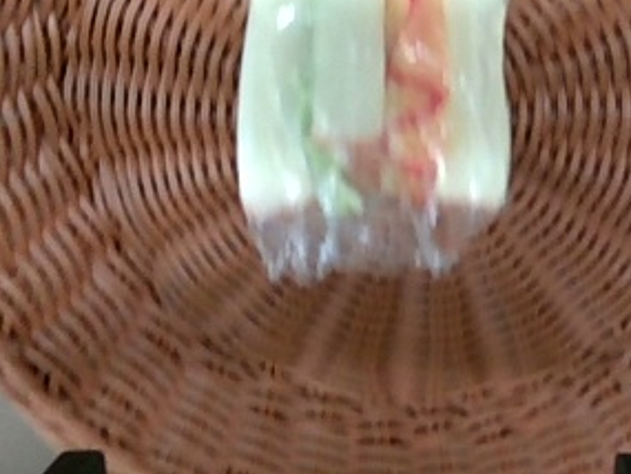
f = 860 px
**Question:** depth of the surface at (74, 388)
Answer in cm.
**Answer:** Depth: 28.4 cm.

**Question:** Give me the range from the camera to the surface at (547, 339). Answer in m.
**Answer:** The depth is 0.287 m.

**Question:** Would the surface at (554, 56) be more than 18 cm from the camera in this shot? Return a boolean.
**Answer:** True

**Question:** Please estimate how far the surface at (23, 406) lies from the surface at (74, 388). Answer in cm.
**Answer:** Looks like 1.5 cm.

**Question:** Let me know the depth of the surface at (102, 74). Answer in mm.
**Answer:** Roughly 277 mm from the viewpoint.

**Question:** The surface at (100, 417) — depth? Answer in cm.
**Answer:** Roughly 28.4 cm from the viewpoint.

